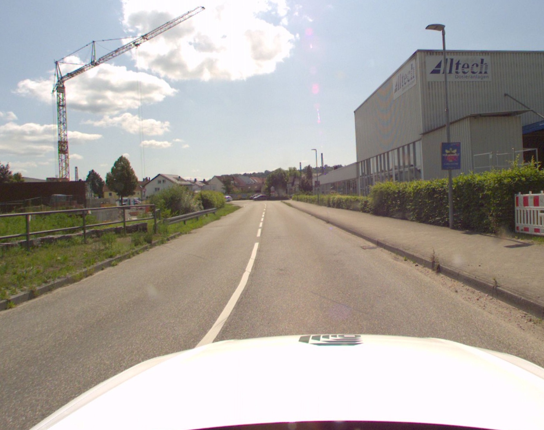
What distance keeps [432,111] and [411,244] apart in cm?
1401

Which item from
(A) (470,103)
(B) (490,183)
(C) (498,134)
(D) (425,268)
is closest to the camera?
(D) (425,268)

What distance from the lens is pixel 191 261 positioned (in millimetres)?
9739

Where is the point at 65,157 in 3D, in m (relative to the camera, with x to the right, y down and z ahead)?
(-40.98, -11.85, 83.30)

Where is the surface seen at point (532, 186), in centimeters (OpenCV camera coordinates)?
(670, -71, 887)

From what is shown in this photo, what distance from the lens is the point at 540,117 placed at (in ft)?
66.8

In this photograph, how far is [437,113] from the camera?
2041 centimetres

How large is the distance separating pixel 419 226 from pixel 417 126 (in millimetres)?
10567

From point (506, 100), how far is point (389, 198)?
32.9 feet

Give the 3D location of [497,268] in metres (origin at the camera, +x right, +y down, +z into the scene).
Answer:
(3.75, 0.88, 5.91)

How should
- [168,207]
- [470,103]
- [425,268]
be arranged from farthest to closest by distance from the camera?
1. [168,207]
2. [470,103]
3. [425,268]

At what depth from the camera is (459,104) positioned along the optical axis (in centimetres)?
2035

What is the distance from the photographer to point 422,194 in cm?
1431

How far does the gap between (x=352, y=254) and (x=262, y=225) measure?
10.4 m

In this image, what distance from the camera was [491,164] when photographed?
41.7ft

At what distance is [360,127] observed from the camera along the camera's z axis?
1350 inches

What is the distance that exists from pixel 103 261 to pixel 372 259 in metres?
6.53

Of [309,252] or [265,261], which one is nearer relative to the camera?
[265,261]

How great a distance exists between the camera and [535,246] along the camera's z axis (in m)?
7.36

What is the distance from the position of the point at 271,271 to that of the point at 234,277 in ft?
2.61

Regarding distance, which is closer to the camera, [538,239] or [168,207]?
[538,239]

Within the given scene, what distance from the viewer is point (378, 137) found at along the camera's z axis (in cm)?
2915
